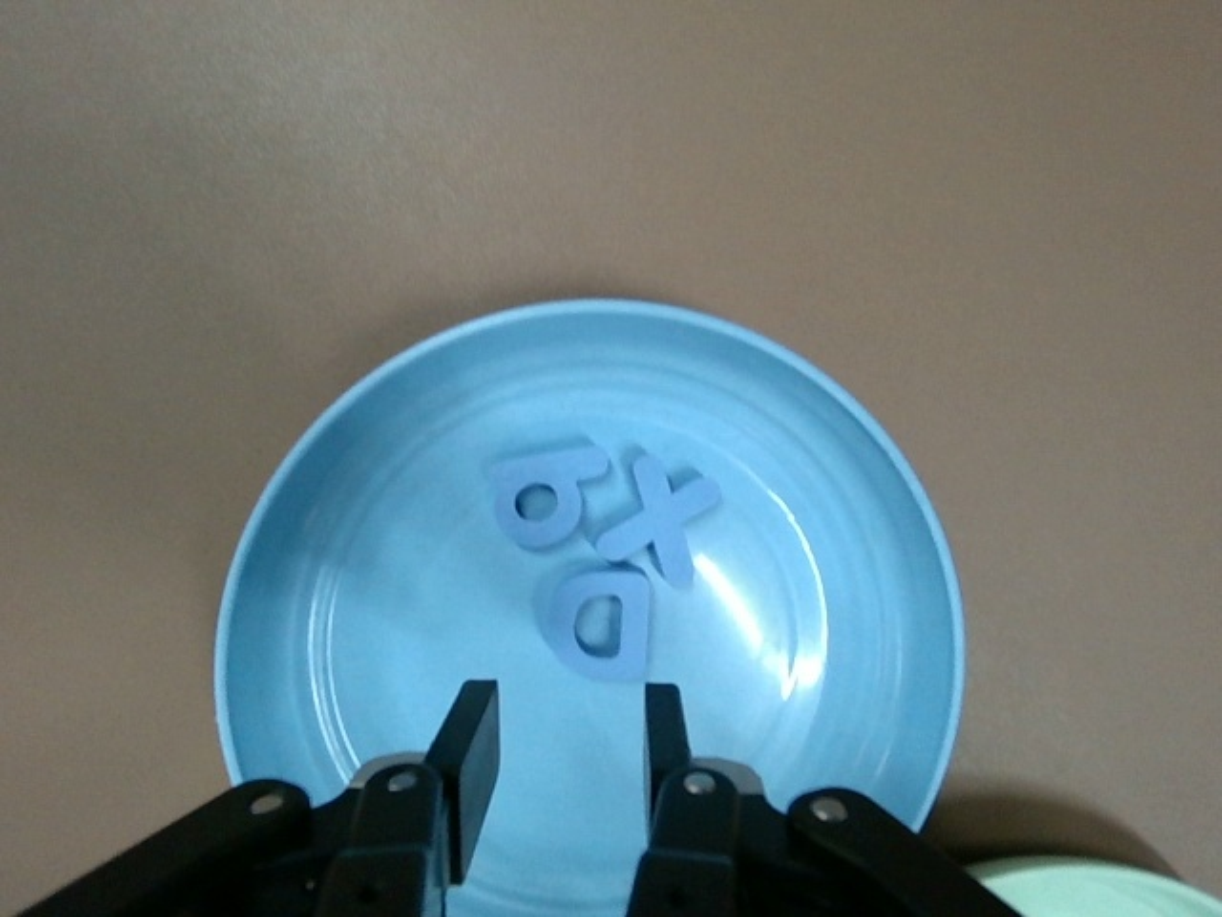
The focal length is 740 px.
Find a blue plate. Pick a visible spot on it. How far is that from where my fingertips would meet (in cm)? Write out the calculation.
Where the fingertips would meet: at (570, 746), depth: about 16.4 cm
Blue plate: at (753, 558), depth: about 21.5 cm
Forward = object depth - fingertip depth = 21.5 - 16.4 = 5.1 cm
Right of the fingertips: about 5.0 cm
Down from the fingertips: about -3.5 cm
Straight-line distance = sqrt(forward^2 + right^2 + down^2) = sqrt(5.1^2 + 5.0^2 + (-3.5)^2) = 8.0 cm
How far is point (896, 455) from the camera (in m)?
0.194
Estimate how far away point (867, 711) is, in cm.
21.4
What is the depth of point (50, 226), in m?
0.197
